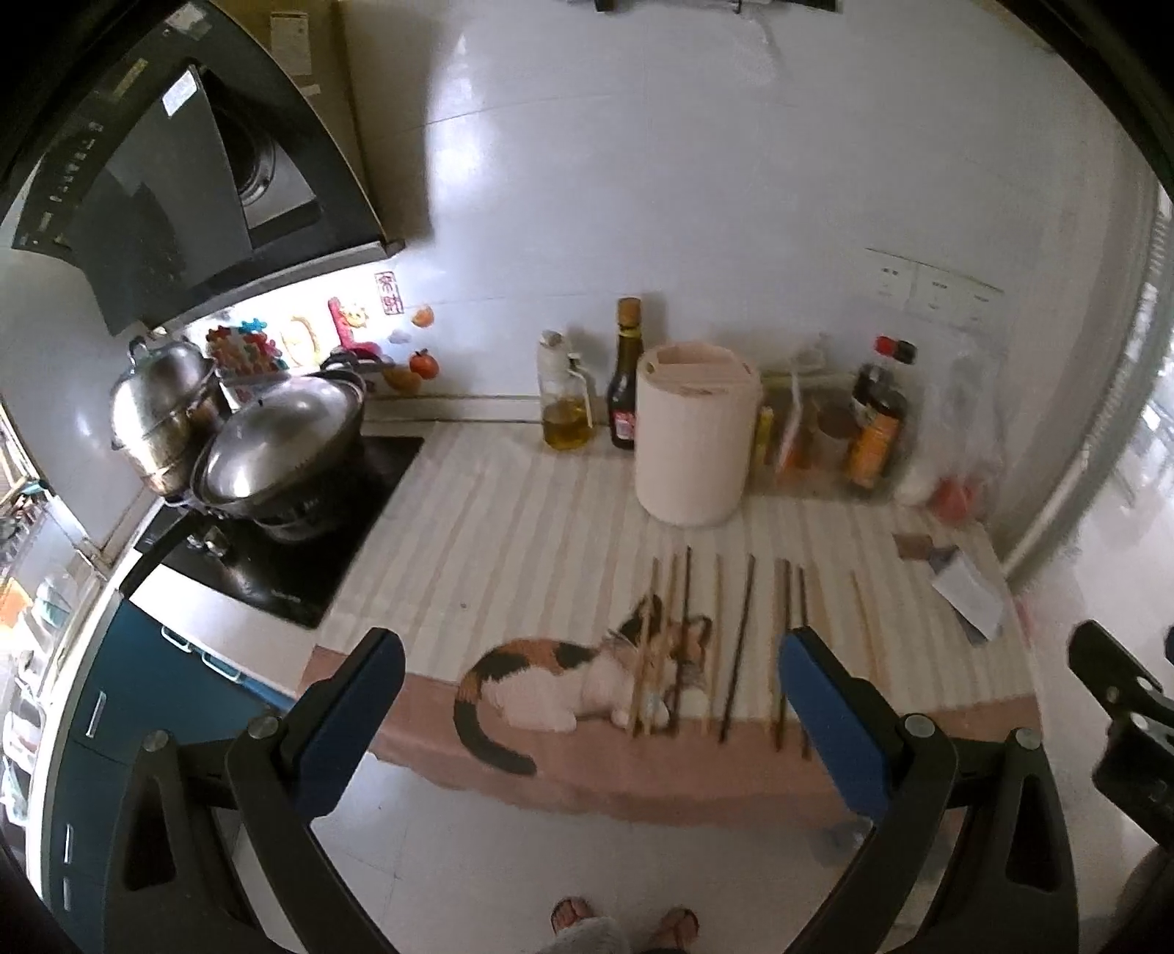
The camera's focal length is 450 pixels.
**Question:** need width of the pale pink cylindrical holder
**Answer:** Looks like 5.6 inches.

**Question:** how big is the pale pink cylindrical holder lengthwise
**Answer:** around 9.4 inches

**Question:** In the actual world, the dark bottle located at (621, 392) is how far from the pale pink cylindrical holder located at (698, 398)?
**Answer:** About 7.7 inches, straight-line.

